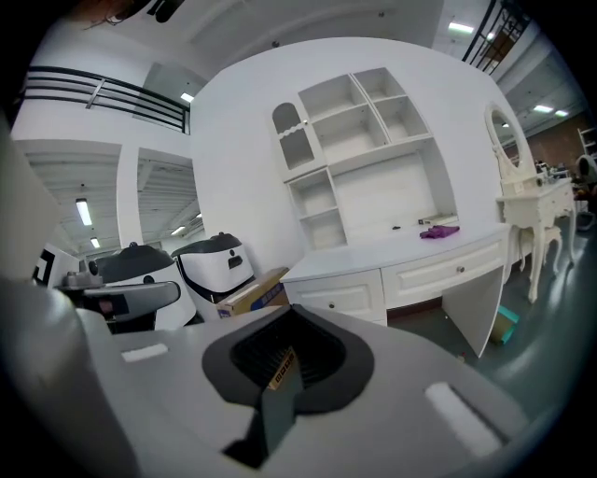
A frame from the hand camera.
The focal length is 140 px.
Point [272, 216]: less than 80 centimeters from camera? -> no
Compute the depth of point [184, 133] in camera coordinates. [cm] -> Somewhere near 155.8 centimeters.
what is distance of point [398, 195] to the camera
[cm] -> Point [398, 195] sits about 84.8 centimeters away.
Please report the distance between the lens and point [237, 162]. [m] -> Point [237, 162] sits about 1.263 meters away.
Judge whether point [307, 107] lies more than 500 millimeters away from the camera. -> yes
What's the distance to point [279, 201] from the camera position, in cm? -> Maybe 114.5 centimeters.
